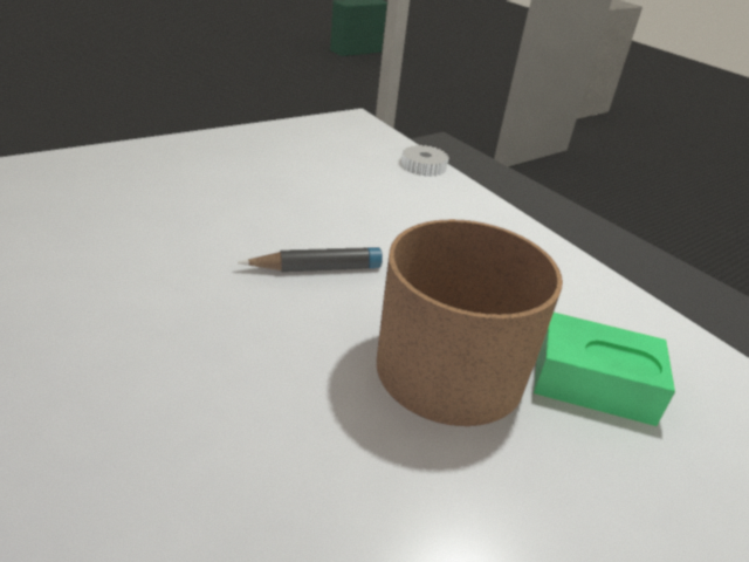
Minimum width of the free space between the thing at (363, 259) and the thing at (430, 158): 162 mm
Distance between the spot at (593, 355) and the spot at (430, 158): 301 mm
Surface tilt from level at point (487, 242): 89 deg
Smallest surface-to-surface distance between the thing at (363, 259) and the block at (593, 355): 126 mm
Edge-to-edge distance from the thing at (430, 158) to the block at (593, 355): 247 mm
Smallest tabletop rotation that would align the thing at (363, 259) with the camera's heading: 73 deg
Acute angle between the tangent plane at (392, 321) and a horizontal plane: 89 deg
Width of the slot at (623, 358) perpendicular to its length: 24 mm
